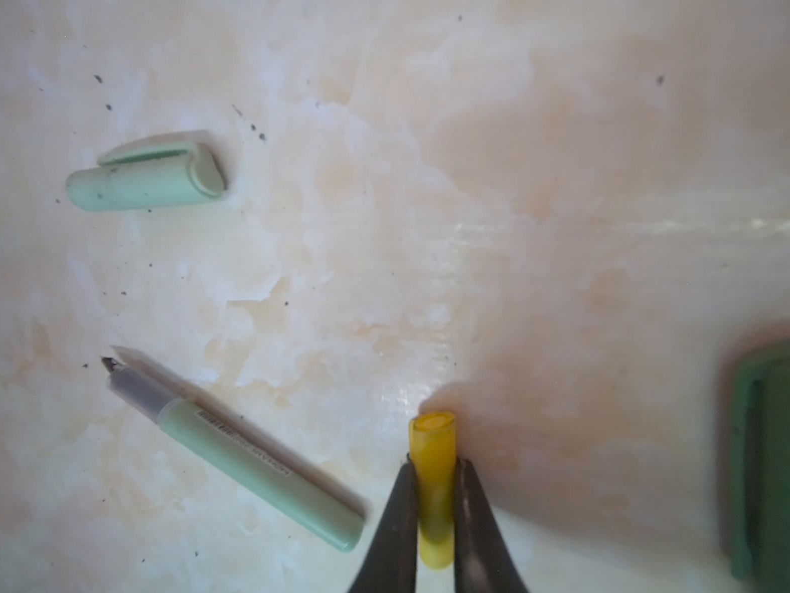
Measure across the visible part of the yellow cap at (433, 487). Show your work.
Actual span ~ 4.3 cm
Endpoints: (432, 412), (435, 570)
Apparent span = sqrt((435 - 432)**2 + (570 - 412)**2) = 158 px
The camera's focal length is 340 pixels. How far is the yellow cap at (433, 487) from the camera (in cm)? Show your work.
Depth = focal length * actual span / apparent span = 340 * 4.3 / 158 = 9.3 cm
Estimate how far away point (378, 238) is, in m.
0.091
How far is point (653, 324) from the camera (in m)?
0.073
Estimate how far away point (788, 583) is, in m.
0.066
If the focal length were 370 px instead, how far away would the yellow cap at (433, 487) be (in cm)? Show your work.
Depth = focal length * actual span / apparent span = 370 * 4.3 / 158 = 10.1 cm
